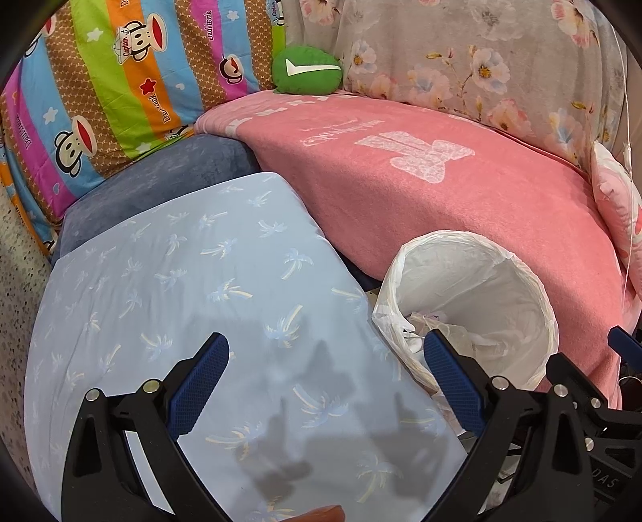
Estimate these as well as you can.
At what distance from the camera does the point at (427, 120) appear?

approx. 0.659 m

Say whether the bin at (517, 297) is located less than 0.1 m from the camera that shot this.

no

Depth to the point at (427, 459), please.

approx. 0.152 m

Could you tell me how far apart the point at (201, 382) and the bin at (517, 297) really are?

approx. 0.399 m

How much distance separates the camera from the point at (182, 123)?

approx. 0.797 m

